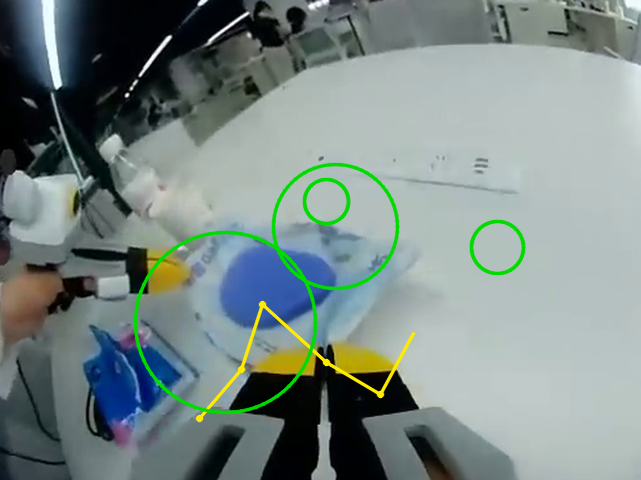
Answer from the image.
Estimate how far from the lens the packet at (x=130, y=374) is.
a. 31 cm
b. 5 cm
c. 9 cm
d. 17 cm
d. 17 cm
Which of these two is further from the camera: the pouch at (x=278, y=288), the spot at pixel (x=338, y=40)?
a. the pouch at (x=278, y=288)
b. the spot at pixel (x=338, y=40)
b. the spot at pixel (x=338, y=40)
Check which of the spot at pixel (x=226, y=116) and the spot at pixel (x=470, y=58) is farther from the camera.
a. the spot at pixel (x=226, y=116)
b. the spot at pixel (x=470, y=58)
a. the spot at pixel (x=226, y=116)
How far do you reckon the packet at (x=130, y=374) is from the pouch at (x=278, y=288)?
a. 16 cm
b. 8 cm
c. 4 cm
a. 16 cm
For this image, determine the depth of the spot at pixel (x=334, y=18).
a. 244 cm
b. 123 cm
a. 244 cm
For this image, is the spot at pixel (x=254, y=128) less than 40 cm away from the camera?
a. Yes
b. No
b. No
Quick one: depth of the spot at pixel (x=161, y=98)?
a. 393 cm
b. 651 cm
a. 393 cm
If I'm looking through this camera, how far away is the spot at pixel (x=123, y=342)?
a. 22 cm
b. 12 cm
a. 22 cm
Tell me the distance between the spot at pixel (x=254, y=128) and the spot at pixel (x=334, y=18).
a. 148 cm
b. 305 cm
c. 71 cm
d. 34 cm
b. 305 cm
